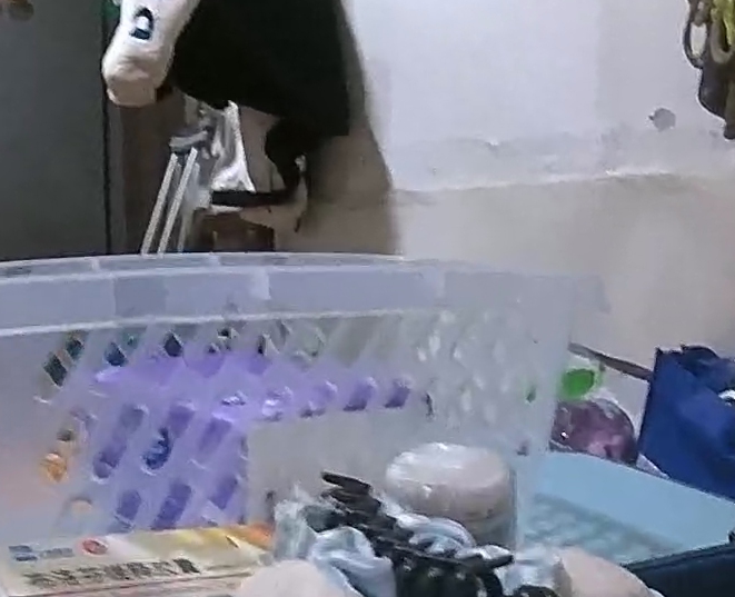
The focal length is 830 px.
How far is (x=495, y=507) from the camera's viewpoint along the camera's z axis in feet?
0.795

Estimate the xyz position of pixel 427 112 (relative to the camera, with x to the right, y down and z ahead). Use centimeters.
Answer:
(10.0, -31.4, 136.7)

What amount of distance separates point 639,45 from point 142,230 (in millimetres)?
1963

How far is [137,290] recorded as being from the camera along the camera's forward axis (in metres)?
0.219

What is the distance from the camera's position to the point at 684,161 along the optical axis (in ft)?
3.203

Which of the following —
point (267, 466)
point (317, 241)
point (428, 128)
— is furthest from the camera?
point (317, 241)

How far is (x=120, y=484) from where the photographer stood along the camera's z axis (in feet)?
0.775

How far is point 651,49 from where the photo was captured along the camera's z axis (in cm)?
101.0

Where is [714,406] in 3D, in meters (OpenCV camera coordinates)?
(0.355, 0.096, 0.795)

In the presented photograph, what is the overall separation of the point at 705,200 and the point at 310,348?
0.823 meters

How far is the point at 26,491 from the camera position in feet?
0.725

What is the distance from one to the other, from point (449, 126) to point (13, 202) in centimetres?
174.9

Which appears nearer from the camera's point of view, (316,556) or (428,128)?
(316,556)

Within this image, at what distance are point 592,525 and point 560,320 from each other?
13.7cm

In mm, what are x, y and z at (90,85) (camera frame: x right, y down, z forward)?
(-918, -765, 2675)

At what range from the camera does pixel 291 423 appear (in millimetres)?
269

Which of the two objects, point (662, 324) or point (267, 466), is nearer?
point (267, 466)

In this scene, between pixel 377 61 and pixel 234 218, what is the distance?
53.7 centimetres

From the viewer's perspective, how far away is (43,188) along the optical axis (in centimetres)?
260.0

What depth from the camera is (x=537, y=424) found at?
0.338 metres

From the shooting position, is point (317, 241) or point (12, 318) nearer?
point (12, 318)

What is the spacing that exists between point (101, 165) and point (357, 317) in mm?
2649

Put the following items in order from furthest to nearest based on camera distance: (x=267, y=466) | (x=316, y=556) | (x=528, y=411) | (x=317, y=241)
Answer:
(x=317, y=241), (x=528, y=411), (x=267, y=466), (x=316, y=556)
